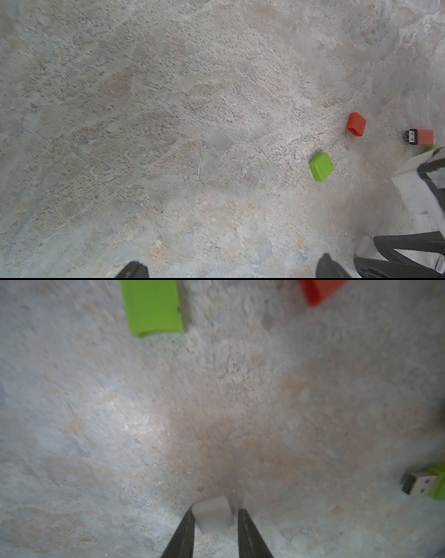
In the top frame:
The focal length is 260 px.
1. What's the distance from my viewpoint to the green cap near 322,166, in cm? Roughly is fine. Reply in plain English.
Relative to the camera, the green cap near 322,166 sits at a depth of 21 centimeters.
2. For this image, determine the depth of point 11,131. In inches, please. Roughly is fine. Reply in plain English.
The estimated depth of point 11,131 from the camera is 5 inches.
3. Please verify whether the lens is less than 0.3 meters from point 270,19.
Yes.
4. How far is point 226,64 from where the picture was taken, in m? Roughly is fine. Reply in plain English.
Measured from the camera, point 226,64 is 0.18 meters away.
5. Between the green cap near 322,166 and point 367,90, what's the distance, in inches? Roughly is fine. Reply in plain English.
Taking depth into account, the green cap near 322,166 and point 367,90 are 4 inches apart.
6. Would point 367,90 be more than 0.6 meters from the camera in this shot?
No.
